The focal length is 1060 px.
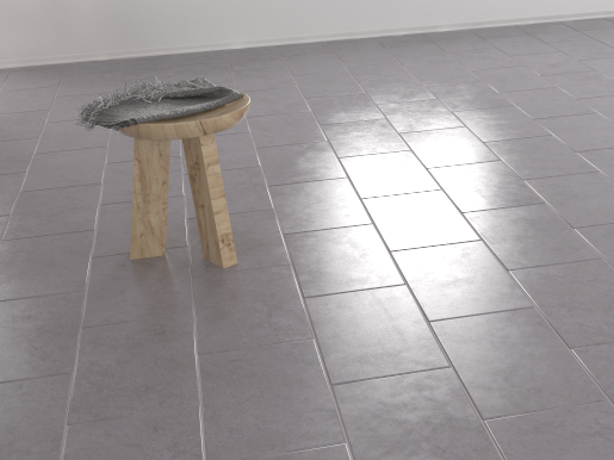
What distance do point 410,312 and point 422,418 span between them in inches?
21.1

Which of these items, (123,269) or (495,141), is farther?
(495,141)

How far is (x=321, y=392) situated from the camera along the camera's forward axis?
8.35 ft

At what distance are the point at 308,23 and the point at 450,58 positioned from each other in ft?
3.46

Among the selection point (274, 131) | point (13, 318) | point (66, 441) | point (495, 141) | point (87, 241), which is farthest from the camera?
point (274, 131)

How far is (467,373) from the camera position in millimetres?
2564

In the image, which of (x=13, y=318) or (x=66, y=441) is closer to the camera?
(x=66, y=441)

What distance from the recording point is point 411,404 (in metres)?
2.46

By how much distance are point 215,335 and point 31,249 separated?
97 cm

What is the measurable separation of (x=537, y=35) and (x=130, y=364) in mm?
4219

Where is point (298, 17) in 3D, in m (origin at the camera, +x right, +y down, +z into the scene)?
(-0.05, -1.29, 6.39)

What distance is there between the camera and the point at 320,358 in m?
2.71

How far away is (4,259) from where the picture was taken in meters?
3.49

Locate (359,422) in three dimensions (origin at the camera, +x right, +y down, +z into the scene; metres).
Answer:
(0.12, 0.43, 2.41)

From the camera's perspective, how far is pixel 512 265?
10.3 feet

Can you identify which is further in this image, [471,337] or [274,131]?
[274,131]

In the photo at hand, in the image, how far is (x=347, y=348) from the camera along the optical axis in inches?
108

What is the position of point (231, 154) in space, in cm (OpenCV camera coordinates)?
(-31, -31, 438)

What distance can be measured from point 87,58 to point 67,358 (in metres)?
3.80

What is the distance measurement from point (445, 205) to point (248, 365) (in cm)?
121

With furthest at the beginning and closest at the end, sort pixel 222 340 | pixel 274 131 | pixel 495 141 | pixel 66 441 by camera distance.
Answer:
1. pixel 274 131
2. pixel 495 141
3. pixel 222 340
4. pixel 66 441

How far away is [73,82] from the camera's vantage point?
581cm

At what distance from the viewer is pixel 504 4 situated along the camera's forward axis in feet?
21.4
